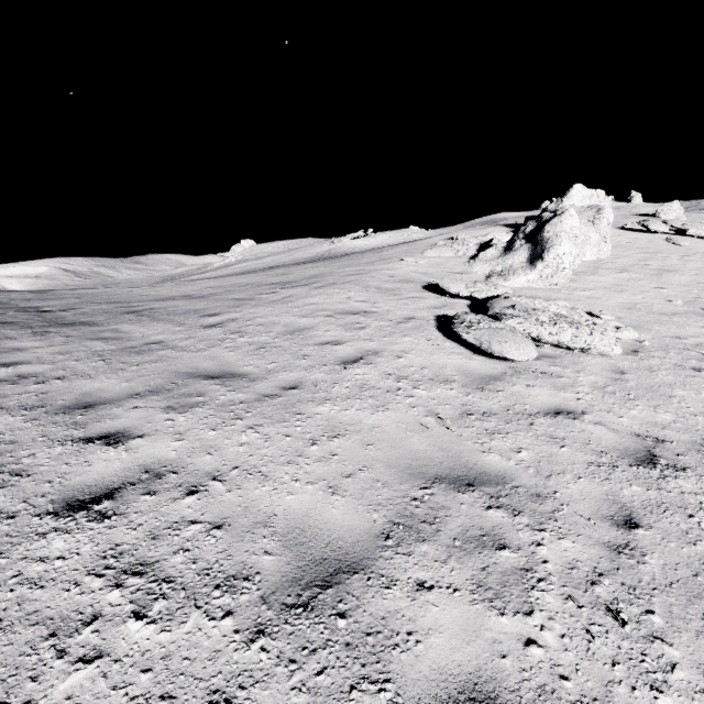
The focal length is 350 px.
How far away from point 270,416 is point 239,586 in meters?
2.24

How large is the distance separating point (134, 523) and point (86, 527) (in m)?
0.36

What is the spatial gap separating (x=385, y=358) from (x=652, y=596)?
4.45 meters

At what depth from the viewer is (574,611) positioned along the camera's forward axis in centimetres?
242

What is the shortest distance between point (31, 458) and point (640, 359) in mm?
9689

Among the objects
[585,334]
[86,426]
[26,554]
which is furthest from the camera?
[585,334]

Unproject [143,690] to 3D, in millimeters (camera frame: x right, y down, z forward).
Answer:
(-1133, 1839, 1914)

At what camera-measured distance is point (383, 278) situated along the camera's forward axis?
40.0 feet

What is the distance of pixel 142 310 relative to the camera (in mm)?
10953

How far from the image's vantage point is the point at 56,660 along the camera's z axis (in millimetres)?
2018

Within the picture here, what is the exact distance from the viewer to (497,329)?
22.0ft

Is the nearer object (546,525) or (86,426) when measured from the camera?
(546,525)

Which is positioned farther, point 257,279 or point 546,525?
point 257,279

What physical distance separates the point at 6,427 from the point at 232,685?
428 cm

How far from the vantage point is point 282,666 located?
2.04m

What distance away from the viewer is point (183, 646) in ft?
6.93

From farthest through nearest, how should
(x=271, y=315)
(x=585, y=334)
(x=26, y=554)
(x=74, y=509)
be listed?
(x=271, y=315)
(x=585, y=334)
(x=74, y=509)
(x=26, y=554)

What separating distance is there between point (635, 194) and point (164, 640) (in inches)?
4258

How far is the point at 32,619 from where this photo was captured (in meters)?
2.21

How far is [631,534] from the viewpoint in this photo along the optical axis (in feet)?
10.0

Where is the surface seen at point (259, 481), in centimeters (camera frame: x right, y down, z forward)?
(-91, 126, 343)

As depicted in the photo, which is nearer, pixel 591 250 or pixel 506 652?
pixel 506 652

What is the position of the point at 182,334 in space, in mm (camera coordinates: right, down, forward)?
(-3900, -391, 8078)
